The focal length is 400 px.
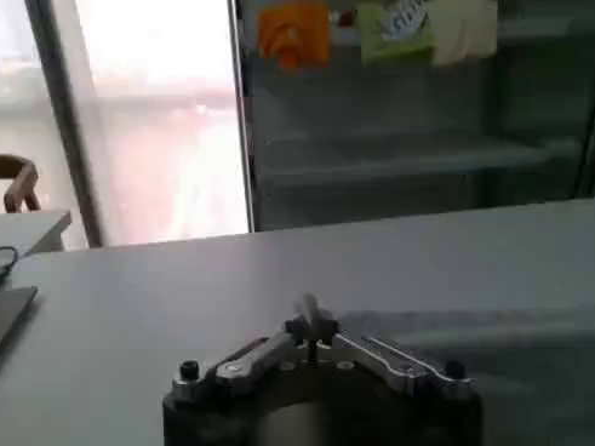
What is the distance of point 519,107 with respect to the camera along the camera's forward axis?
141.3cm

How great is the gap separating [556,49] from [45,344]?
5.198ft

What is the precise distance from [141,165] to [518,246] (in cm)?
147.7

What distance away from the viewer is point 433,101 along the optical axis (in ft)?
4.943

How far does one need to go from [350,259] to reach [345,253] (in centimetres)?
1.7

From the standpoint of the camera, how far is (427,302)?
420 millimetres

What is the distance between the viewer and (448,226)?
600 mm

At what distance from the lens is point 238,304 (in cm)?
42.8

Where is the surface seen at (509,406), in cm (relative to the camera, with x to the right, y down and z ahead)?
(15.4, 13.4, 29.2)

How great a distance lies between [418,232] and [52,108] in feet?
5.021

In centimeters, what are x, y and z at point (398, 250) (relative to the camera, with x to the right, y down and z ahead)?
(13.2, 3.6, 53.2)

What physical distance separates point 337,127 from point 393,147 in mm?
250

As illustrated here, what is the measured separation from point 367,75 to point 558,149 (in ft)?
2.133

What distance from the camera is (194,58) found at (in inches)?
59.48

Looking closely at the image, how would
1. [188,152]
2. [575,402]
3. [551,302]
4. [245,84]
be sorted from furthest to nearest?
[188,152] > [245,84] > [551,302] > [575,402]

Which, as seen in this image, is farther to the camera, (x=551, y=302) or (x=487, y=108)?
(x=487, y=108)

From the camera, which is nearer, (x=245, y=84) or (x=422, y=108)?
(x=245, y=84)

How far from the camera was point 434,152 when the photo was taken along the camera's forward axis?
126.7 cm

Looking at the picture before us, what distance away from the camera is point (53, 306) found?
0.439 meters

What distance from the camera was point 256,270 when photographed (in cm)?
49.7

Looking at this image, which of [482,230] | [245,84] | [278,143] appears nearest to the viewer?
[482,230]

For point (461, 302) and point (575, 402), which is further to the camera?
point (461, 302)

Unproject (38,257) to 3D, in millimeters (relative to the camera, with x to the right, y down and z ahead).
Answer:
(-371, 49, 556)
